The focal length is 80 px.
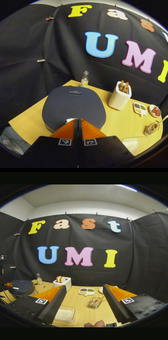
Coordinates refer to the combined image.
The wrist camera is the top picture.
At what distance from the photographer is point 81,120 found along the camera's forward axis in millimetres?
136

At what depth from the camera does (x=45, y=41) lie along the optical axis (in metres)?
0.705

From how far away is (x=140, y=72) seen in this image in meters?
0.613

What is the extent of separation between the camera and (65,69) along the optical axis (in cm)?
88.7

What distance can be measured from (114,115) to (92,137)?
0.452 meters

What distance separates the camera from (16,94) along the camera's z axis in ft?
1.929

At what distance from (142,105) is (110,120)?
1.419 feet

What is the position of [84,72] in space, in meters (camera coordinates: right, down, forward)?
(0.008, -0.114, 0.665)

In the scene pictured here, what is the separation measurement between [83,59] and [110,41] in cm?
36.3

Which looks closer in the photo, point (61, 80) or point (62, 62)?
point (62, 62)

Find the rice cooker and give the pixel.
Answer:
[73, 107]

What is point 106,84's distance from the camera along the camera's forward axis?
81.3 centimetres

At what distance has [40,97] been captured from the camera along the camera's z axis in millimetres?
949

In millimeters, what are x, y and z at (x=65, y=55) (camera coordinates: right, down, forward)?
(-213, -380, 799)

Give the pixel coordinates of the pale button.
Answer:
(70, 120)

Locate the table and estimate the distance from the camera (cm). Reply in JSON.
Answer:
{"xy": [120, 121], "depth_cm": 40.0}

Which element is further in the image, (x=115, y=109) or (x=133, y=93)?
(x=133, y=93)

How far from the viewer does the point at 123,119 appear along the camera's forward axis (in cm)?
41.6

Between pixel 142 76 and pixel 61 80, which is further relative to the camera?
pixel 61 80

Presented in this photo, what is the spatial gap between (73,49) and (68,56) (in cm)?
10.6
